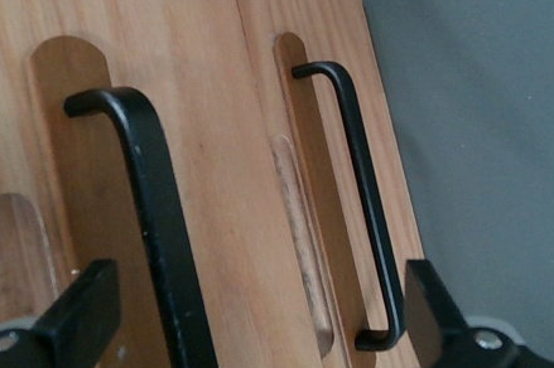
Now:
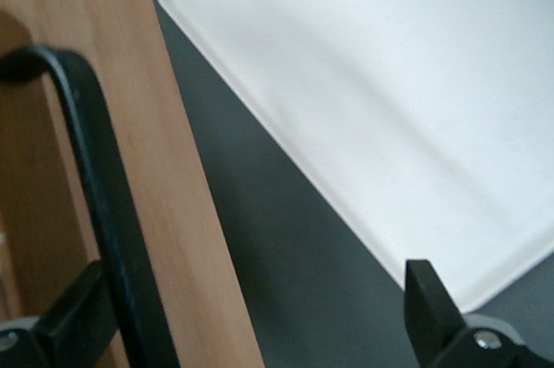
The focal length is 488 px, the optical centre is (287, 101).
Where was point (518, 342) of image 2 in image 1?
on the gripper
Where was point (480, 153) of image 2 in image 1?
out of view
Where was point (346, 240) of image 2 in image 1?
out of view
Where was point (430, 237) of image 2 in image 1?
out of view
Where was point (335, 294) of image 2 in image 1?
out of view
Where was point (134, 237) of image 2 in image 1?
on the gripper
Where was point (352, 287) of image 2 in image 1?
out of view
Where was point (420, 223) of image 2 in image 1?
out of view
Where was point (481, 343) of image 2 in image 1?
on the gripper
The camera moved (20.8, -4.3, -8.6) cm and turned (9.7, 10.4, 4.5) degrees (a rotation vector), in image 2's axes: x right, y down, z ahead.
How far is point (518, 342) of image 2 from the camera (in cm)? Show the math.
Match in image 1: it moves with the camera, so can't triangulate
Estimated depth ≈ 9.7 cm
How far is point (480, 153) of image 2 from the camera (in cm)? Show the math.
Match in image 1: out of view, so can't triangulate
Estimated depth ≈ 34.1 cm
